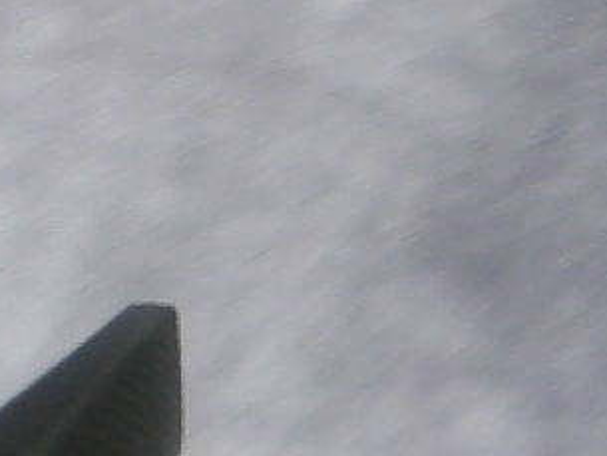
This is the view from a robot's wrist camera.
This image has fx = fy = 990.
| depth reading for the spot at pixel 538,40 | 216 millimetres |
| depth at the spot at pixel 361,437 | 231 millimetres |
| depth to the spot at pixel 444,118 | 221 millimetres |
